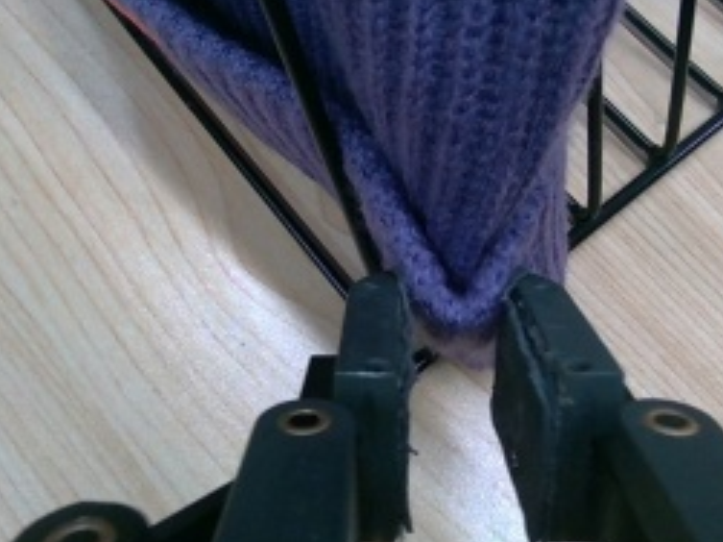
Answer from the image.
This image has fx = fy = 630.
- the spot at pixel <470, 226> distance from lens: 7.9 centimetres.
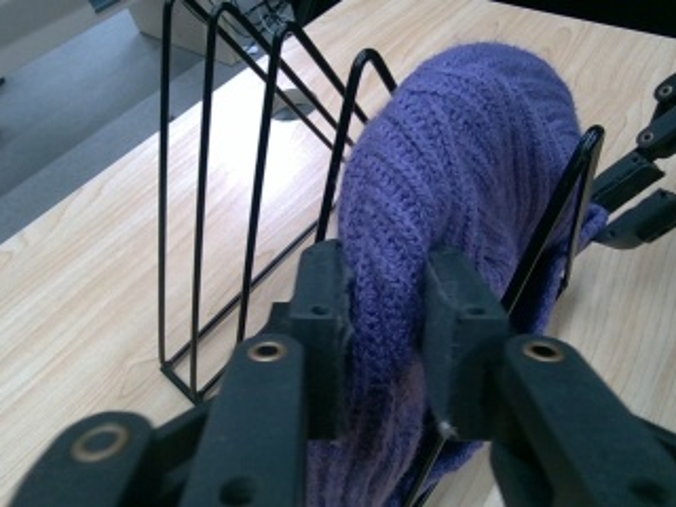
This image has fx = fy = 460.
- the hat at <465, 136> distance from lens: 10.4 centimetres.
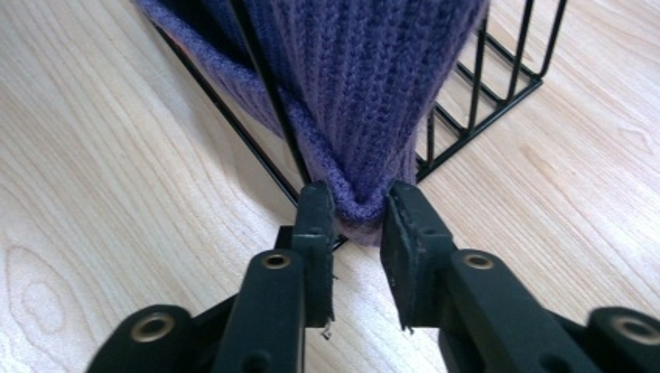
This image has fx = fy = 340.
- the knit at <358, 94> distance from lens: 6.8 centimetres.
